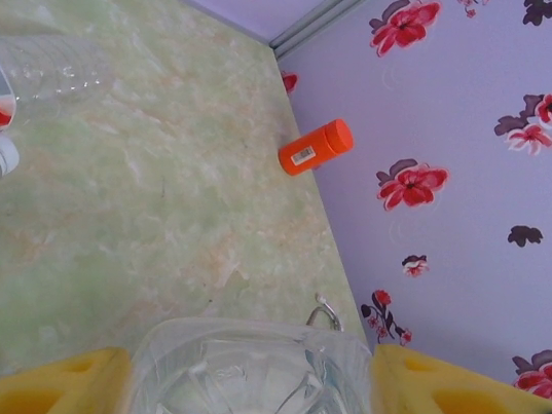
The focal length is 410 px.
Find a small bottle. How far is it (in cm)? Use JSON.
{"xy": [332, 140], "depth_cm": 59.4}
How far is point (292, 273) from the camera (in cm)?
57.7
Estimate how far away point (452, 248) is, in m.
0.655
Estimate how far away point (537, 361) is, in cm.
58.9
